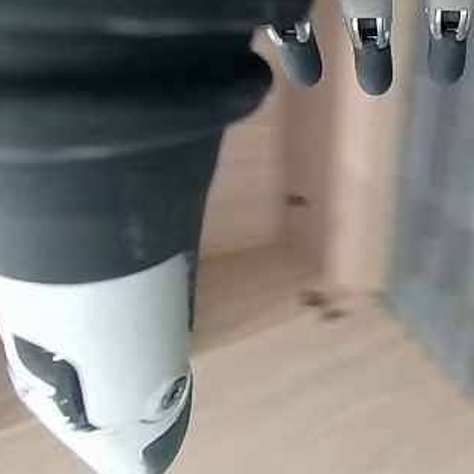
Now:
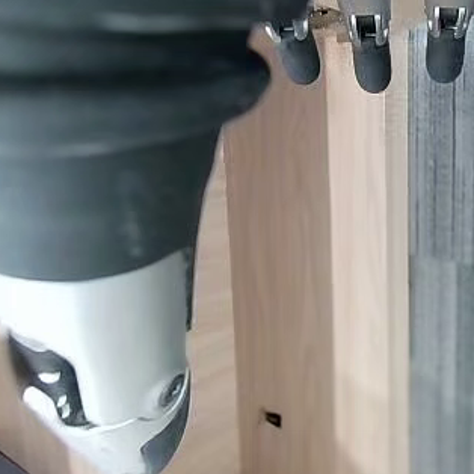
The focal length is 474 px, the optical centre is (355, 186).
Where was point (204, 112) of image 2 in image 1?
on the gripper
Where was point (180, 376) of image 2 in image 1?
on the gripper
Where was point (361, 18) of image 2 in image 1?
on the gripper
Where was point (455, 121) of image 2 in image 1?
out of view
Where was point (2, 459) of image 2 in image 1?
out of view
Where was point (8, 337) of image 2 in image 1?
on the gripper
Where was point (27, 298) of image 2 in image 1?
on the gripper
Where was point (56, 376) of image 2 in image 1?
on the gripper
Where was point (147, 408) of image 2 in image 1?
on the gripper
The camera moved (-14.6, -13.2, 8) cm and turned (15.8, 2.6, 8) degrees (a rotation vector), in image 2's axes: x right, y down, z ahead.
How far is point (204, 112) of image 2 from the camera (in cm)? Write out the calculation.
Same point in image 1: it moves with the camera, so can't triangulate
Depth ≈ 5.5 cm
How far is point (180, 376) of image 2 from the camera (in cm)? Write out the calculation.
Same point in image 1: it moves with the camera, so can't triangulate
Depth ≈ 7.3 cm
